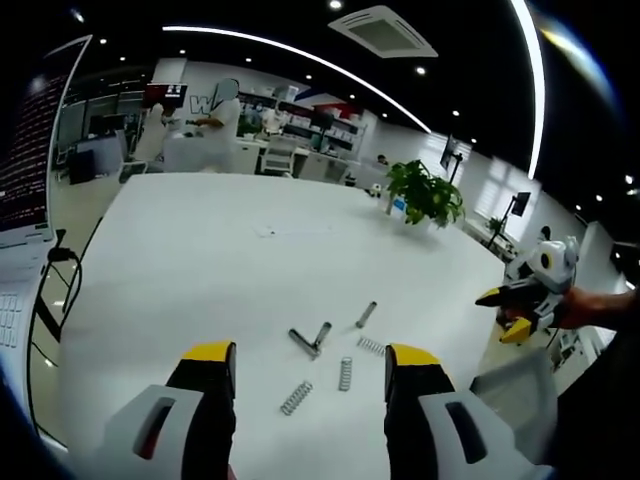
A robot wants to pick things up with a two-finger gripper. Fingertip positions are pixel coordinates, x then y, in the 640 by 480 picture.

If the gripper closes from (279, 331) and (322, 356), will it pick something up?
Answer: No

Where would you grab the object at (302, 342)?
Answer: [[309, 332], [330, 345]]

